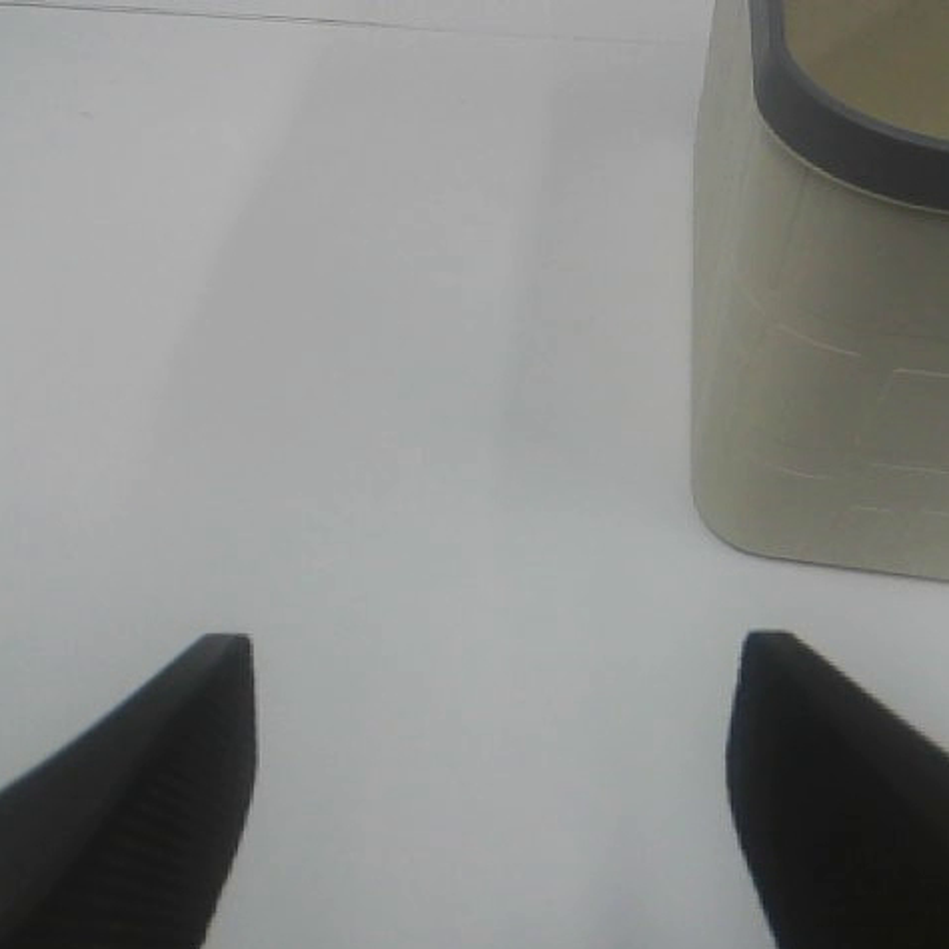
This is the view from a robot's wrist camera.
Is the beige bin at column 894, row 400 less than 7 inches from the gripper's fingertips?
No

